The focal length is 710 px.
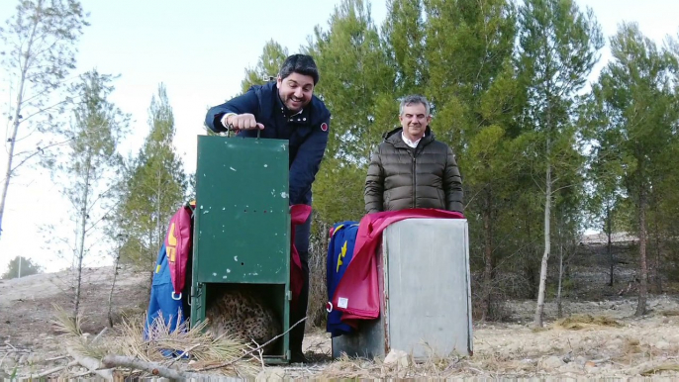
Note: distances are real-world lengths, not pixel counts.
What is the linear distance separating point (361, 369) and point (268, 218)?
1.04 m

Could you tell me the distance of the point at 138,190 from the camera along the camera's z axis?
1753cm

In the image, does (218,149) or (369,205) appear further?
(369,205)

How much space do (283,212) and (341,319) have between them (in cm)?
99

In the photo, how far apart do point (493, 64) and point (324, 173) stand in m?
4.12

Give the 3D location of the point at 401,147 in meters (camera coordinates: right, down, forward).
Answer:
(0.41, -0.28, 4.62)

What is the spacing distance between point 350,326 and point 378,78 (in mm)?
10544

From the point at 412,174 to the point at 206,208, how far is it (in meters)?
1.46

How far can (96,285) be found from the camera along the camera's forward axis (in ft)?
72.7

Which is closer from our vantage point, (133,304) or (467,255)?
(467,255)

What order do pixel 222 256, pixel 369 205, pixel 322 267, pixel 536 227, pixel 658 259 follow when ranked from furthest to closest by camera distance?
pixel 658 259, pixel 536 227, pixel 322 267, pixel 369 205, pixel 222 256

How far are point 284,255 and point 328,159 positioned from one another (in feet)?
35.3

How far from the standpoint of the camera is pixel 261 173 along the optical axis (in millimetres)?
3852

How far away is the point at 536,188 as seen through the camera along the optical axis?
15.5 metres

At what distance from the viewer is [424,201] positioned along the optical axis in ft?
14.8

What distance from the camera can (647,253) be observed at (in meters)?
20.7

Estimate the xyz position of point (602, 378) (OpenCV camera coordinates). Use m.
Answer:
(0.94, 0.67, 2.51)

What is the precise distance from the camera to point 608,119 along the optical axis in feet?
48.3

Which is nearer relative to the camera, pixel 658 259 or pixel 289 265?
pixel 289 265

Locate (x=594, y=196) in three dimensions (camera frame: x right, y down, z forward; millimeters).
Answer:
(5810, 124, 16078)

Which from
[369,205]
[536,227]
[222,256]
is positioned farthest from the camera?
[536,227]

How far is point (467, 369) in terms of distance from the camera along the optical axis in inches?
117

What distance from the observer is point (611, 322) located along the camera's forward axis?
39.4 feet
